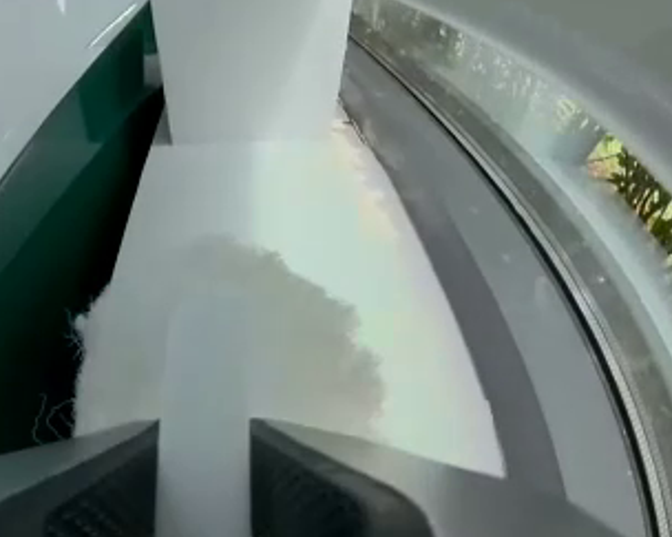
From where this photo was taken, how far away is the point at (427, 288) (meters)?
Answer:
0.237 meters
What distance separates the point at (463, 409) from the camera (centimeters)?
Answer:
19.1 centimeters
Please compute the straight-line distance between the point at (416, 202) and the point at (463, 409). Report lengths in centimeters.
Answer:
15.2 centimeters
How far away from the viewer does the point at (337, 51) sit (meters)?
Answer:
0.264 meters
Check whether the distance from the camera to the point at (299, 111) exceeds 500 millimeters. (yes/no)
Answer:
no
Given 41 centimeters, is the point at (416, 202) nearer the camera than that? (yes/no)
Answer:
yes
